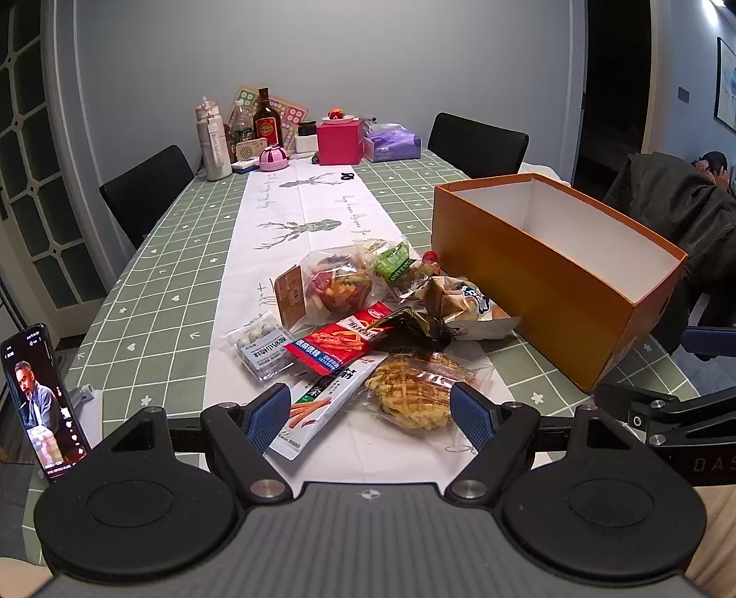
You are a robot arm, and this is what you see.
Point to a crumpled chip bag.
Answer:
x=465, y=304
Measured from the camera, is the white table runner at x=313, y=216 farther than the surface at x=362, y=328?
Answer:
Yes
